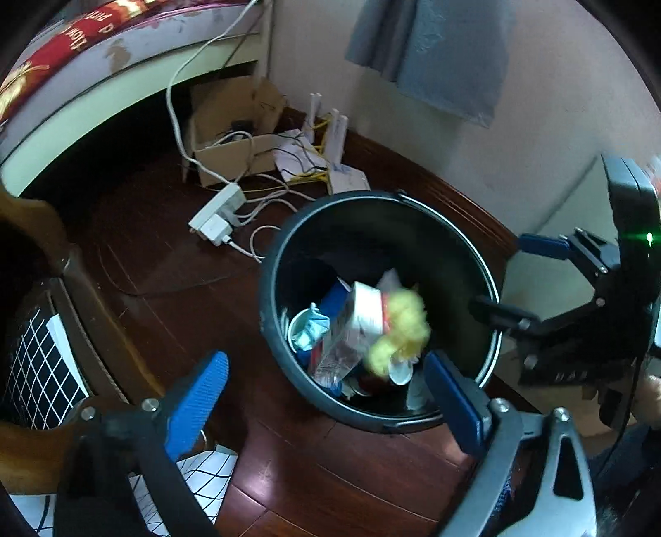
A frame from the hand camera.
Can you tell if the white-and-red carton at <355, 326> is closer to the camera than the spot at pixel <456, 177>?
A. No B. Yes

B

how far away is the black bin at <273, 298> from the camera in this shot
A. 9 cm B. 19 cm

B

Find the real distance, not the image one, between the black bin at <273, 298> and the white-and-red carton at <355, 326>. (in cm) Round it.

7 cm

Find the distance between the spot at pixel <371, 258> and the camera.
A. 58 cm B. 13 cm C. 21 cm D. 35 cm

D

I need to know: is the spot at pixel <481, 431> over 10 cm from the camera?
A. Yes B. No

B

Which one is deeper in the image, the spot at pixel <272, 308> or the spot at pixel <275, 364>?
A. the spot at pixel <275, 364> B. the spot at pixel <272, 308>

A

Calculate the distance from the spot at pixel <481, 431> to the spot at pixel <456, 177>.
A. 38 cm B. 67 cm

B

